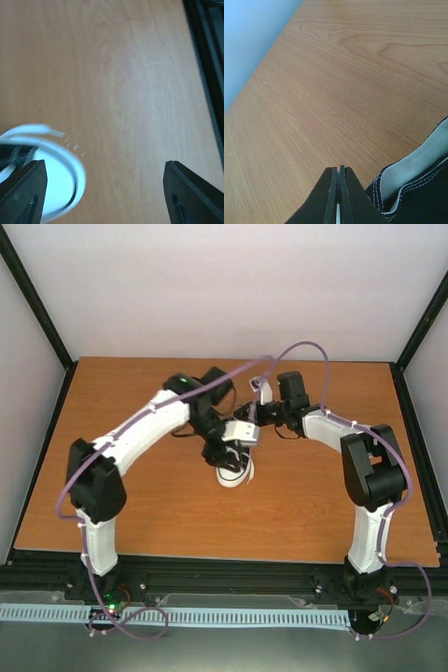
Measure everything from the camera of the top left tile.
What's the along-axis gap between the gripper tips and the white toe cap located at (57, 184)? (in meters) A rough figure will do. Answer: 0.08 m
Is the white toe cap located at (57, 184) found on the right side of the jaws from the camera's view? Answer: No
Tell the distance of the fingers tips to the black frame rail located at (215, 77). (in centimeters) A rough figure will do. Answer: 28 cm
